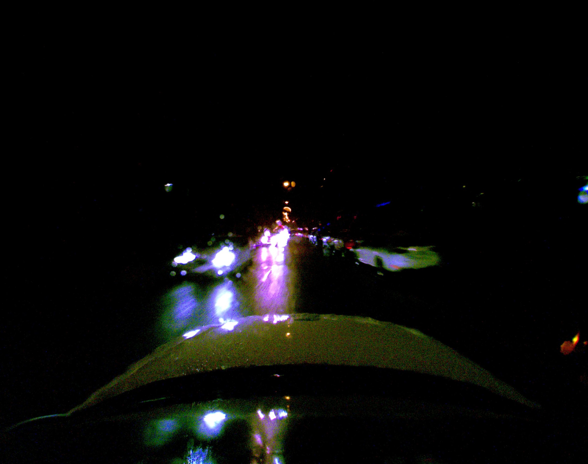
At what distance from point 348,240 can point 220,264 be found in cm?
747

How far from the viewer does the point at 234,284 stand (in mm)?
6464

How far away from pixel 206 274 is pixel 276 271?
95.6 inches

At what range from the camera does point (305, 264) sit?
1023 centimetres

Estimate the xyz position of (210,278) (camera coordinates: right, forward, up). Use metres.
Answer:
(-2.97, 7.43, -1.61)

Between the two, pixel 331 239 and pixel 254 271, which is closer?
pixel 254 271

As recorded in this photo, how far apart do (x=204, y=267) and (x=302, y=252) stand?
8.90 m

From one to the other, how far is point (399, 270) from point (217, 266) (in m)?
5.91

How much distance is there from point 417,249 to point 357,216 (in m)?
36.3

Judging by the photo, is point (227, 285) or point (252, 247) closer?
point (227, 285)

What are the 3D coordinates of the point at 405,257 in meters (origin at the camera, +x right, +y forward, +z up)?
(2.91, 5.96, -0.71)

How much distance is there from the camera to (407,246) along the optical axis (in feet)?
21.7

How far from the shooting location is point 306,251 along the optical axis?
659 inches

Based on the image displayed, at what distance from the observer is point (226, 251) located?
8.03 meters

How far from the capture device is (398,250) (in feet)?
21.6

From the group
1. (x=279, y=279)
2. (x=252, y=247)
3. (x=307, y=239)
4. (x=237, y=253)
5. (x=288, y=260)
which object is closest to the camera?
(x=279, y=279)

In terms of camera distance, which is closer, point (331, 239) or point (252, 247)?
point (252, 247)

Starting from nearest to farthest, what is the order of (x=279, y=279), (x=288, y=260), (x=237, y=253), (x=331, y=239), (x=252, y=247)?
(x=279, y=279) < (x=237, y=253) < (x=252, y=247) < (x=288, y=260) < (x=331, y=239)

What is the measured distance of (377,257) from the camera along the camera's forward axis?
7607 mm

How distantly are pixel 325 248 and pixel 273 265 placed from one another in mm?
9324

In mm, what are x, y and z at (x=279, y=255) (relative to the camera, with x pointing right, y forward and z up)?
(-1164, 13935, -1573)

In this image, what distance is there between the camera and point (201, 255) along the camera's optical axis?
301 inches

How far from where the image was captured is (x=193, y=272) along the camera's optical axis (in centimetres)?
744
